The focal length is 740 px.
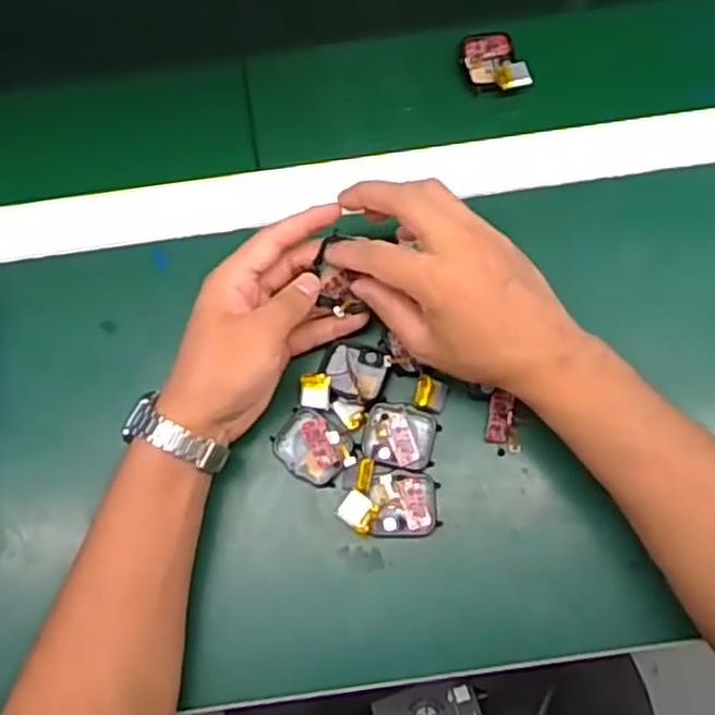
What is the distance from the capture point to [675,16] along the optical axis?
0.54m

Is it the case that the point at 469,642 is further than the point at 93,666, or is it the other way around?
the point at 469,642

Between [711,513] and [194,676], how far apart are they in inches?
11.60

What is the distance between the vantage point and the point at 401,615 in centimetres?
43.4

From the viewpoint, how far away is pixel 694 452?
382mm

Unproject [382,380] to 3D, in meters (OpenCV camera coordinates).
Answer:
(0.015, 0.015, 0.462)

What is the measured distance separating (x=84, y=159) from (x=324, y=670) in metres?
0.56

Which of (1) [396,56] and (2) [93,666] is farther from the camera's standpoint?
(1) [396,56]

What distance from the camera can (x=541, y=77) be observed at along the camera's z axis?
51.4 cm

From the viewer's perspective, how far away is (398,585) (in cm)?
43.9

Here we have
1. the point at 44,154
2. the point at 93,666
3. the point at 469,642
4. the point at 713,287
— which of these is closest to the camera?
the point at 93,666

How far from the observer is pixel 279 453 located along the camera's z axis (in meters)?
0.45

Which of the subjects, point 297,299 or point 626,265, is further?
point 626,265

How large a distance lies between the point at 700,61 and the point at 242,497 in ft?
1.44

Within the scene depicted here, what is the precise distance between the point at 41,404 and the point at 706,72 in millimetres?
510

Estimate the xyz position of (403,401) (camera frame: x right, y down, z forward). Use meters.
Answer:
(0.029, 0.028, 0.460)

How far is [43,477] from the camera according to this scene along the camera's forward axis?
0.46 metres

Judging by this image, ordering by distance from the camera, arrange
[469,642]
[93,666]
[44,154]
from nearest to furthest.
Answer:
[93,666], [469,642], [44,154]

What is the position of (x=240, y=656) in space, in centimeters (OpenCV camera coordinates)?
(-6.8, 17.3, 42.7)

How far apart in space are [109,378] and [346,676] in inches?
9.38

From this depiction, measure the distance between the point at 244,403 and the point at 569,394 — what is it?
6.98 inches

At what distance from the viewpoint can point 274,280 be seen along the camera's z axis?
1.460 feet

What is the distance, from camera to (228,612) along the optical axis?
434mm
